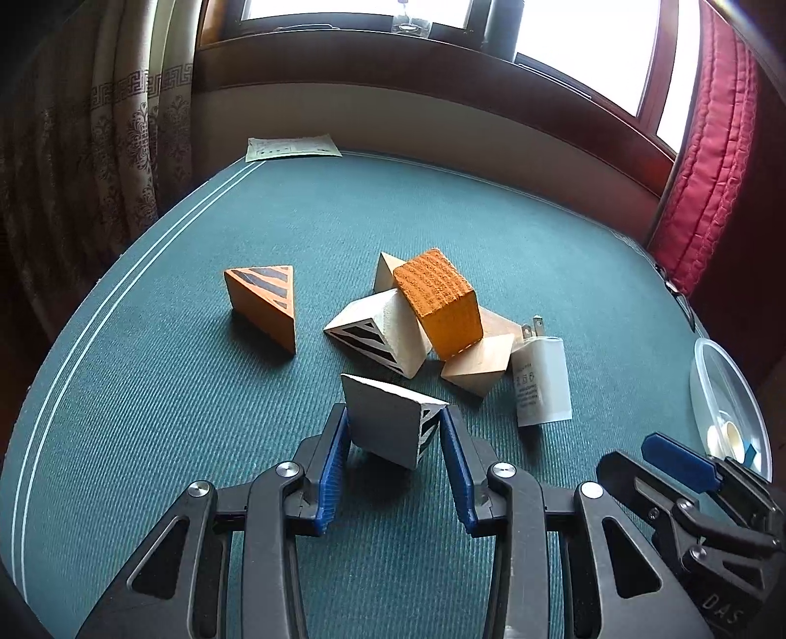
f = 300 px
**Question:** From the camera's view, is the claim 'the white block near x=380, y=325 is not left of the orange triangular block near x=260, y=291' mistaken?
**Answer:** No

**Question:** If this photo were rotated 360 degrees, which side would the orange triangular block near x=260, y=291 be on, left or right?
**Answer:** Left

